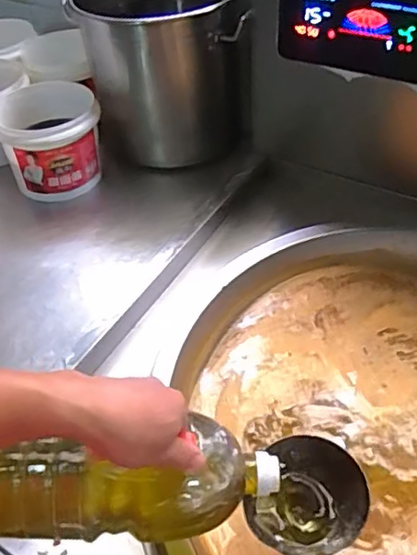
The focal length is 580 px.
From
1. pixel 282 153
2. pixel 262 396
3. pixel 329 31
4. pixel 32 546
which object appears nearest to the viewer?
pixel 32 546

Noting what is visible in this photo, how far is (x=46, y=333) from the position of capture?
864 mm

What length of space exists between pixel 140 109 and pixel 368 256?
47.5cm

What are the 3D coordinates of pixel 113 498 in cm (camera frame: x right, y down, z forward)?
(-8.4, 19.2, 53.5)

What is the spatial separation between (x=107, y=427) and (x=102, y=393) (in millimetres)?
26

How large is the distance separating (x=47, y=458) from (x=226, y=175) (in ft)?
2.26

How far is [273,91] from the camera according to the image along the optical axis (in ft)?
3.40

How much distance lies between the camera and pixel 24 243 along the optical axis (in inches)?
39.92

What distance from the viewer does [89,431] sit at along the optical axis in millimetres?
440

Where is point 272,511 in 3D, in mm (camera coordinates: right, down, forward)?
(64, 236, 632)

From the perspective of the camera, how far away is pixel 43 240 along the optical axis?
1.02 meters

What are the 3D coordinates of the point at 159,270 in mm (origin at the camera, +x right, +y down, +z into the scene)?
(-79, -13, 925)

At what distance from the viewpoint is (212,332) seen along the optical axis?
845 mm

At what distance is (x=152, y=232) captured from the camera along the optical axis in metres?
1.00

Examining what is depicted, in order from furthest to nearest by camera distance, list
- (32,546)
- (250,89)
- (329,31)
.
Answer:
(250,89), (329,31), (32,546)

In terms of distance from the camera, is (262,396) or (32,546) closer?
(32,546)

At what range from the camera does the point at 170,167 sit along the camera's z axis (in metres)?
1.11

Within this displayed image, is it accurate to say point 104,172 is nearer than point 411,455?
No

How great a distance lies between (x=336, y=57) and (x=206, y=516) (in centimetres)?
70.0

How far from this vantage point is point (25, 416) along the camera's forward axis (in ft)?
1.39

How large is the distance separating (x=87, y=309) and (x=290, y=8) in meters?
0.56

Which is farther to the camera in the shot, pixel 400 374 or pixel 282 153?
pixel 282 153

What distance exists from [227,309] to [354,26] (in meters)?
0.47
